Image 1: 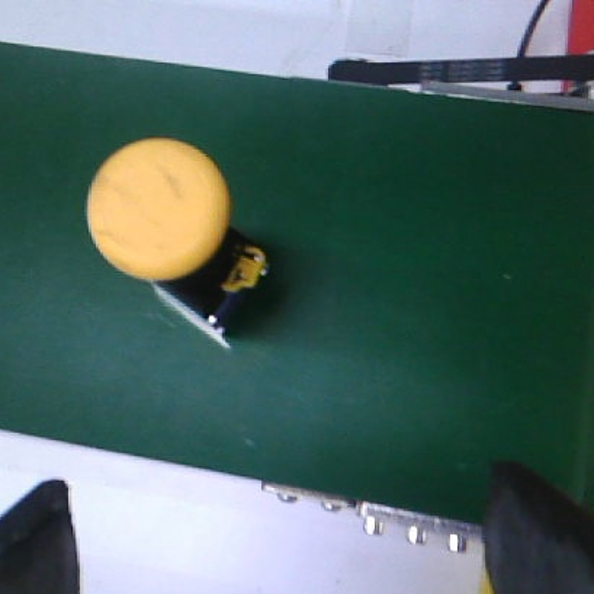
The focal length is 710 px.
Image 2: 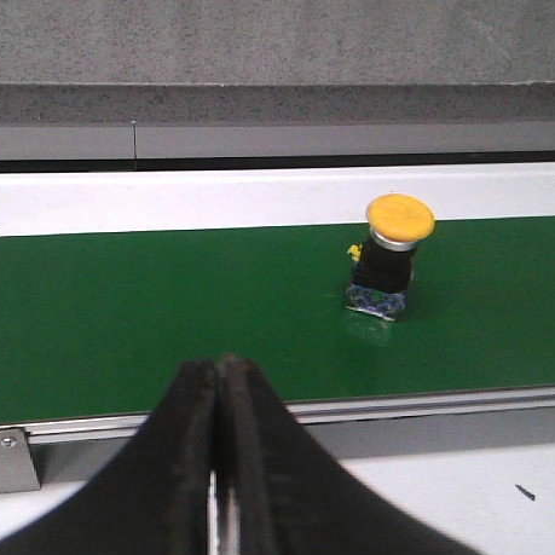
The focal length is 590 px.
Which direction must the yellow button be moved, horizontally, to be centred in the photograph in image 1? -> right
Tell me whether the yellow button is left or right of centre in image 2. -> right
